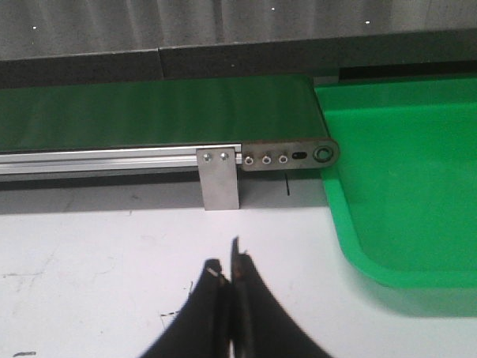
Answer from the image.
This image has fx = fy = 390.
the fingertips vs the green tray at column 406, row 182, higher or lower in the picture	lower
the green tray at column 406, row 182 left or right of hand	right
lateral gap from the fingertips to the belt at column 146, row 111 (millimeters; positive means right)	-82
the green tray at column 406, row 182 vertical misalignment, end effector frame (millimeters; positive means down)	63
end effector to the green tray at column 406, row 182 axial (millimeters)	257
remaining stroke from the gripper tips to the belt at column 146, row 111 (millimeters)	296
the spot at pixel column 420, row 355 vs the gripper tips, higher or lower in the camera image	lower
